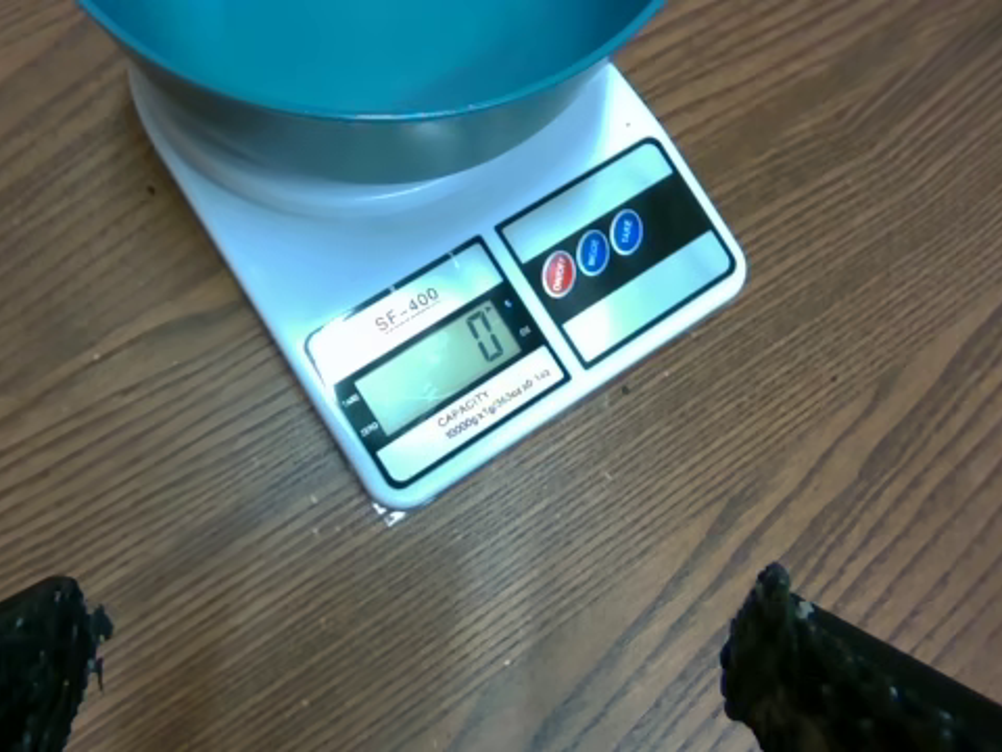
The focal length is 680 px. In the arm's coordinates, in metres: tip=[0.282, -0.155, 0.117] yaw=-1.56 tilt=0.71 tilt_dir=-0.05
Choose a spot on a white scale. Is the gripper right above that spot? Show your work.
White scale: at (460, 293)
Spot straight below the gripper: (397, 581)
Offset right in the image ≈ 0.018 m
Offset up in the image ≈ 0.090 m
Image right, in the arm's axes = (cos(yaw), sin(yaw)) = (cos(-1.56), sin(-1.56)) = (0.011, -1.000)
Image up, in the arm's axes = (-sin(yaw), cos(yaw)) = (1.000, 0.011)
Move = offset right · image right + offset up · image up = 0.018 · (0.011, -1.000) + 0.090 · (1.000, 0.011) = (0.090, -0.017) m
Goal = tip + move = (0.282, -0.155) + (0.090, -0.017) = (0.372, -0.172) m
Distance to move = √(0.090² + (-0.017)²) = 0.092 m
Lined up (within 0.02 m)? 0.092 ≥ 0.02, so no
